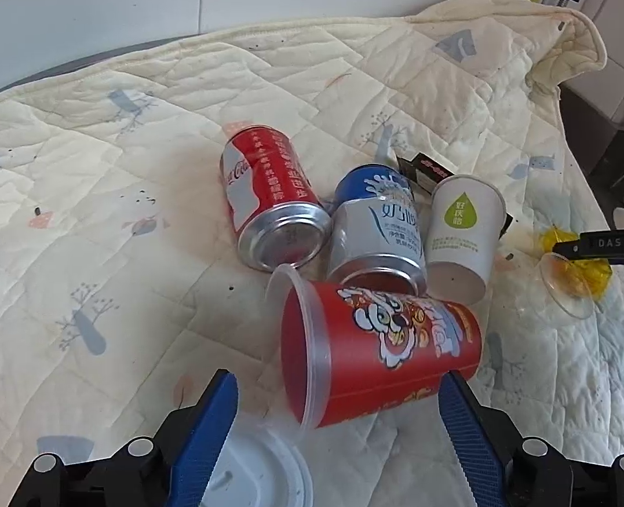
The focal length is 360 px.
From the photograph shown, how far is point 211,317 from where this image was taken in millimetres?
230

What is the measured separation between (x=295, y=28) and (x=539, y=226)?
33.8 centimetres

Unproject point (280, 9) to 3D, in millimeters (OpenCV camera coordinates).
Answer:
(-37, -251, 305)

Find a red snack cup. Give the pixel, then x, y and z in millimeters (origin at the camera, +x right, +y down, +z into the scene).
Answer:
[383,349], at (32, 43, 155)

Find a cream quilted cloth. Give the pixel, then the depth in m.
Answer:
(46,233), 0.251 m

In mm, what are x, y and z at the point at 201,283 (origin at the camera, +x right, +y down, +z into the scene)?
(-79, 20, 246)

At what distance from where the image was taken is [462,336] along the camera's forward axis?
0.597 ft

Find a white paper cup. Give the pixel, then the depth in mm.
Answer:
(463, 239), 233 mm

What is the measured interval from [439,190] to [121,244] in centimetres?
25.7

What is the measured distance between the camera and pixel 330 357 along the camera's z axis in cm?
14.2

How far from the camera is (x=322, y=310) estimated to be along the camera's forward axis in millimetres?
152

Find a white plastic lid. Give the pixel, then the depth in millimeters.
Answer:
(255, 495), 149 millimeters

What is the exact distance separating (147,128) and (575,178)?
515mm

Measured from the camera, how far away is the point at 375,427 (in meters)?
0.197

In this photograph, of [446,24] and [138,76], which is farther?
[446,24]

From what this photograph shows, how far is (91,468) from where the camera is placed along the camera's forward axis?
6.5 centimetres

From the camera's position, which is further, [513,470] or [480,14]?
[480,14]

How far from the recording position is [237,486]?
0.492ft

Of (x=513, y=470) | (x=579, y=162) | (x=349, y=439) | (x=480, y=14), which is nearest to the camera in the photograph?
(x=513, y=470)

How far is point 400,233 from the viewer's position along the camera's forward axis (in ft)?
0.720

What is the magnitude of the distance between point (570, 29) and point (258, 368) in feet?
1.505

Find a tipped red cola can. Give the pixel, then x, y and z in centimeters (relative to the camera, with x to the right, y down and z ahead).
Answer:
[267,198], at (-2.8, -3.5, 22.1)
